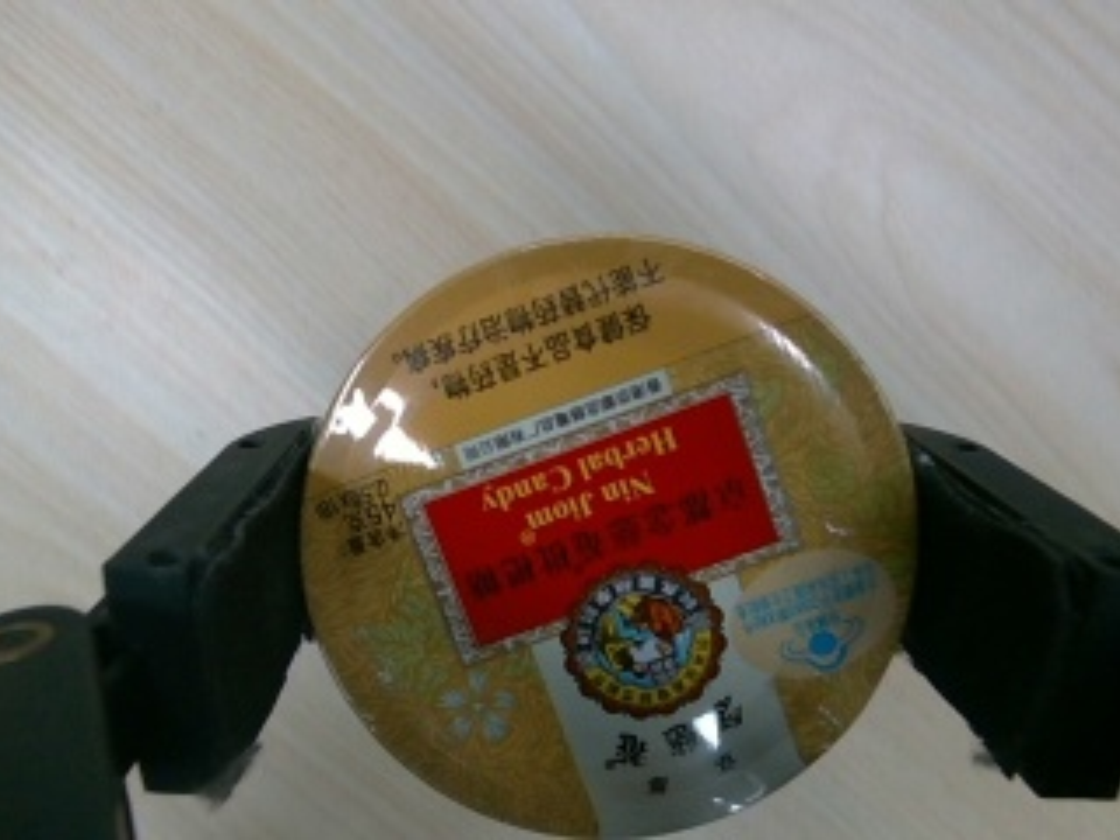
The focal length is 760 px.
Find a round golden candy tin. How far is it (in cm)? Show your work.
Pixel: (610, 481)
Opposite edges: (306, 537), (911, 537)
Span in the image = 911 - 306 = 605 px
Actual span ≈ 6.0 cm
Depth = focal length · actual span / span in the image = 760 · 6.0 / 605 = 7.5 cm
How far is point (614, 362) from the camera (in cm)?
7.2
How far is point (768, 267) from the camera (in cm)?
16.7
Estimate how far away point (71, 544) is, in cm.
16.4
